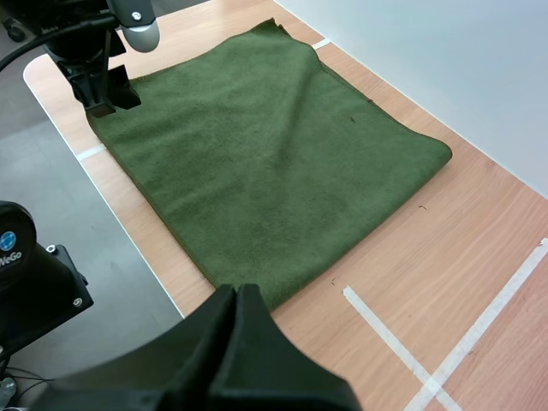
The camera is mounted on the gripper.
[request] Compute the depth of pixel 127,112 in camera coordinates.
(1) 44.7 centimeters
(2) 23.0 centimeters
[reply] (1)
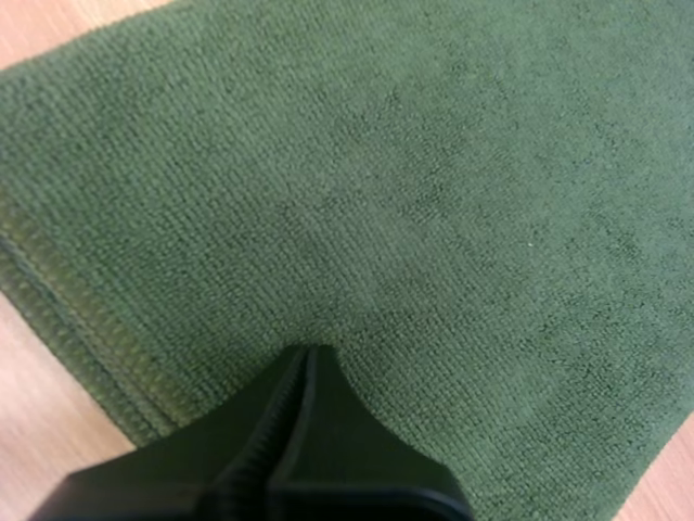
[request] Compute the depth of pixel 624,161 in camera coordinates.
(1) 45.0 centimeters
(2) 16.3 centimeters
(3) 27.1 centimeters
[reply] (2)
